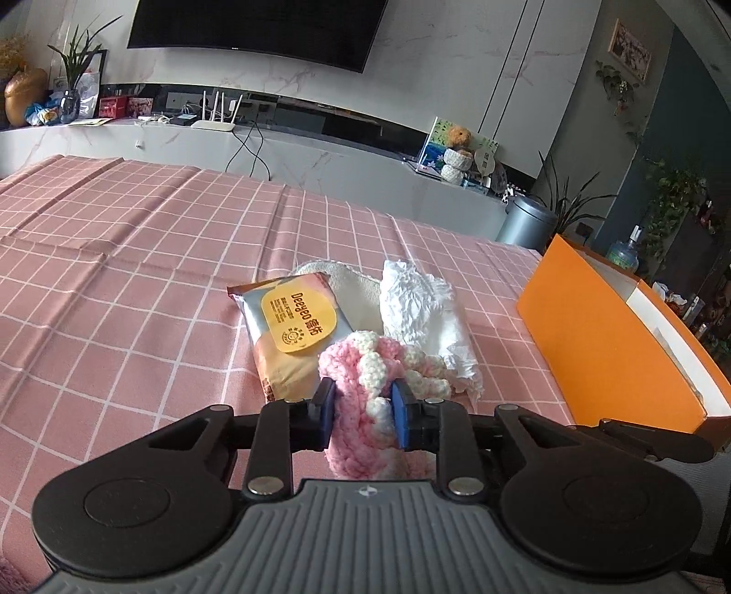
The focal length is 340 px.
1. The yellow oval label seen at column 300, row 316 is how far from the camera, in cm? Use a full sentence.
From the viewpoint of this photo, the yellow oval label seen at column 300, row 316 is 23.4 cm away.
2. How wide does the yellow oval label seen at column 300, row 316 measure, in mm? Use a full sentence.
The physical width of the yellow oval label seen at column 300, row 316 comes out to 47 mm.
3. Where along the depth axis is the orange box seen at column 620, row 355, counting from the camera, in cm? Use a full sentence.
The distance between the lens and the orange box seen at column 620, row 355 is 24.5 cm.
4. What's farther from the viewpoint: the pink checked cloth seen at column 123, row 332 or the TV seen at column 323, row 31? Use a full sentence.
Seen from the camera, of the pink checked cloth seen at column 123, row 332 and the TV seen at column 323, row 31 the further one is the TV.
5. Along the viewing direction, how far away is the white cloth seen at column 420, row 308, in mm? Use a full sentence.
The range from the camera to the white cloth seen at column 420, row 308 is 256 mm.
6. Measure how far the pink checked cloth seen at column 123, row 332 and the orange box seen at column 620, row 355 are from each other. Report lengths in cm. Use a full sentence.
The pink checked cloth seen at column 123, row 332 and the orange box seen at column 620, row 355 sit about 41.7 cm from each other.
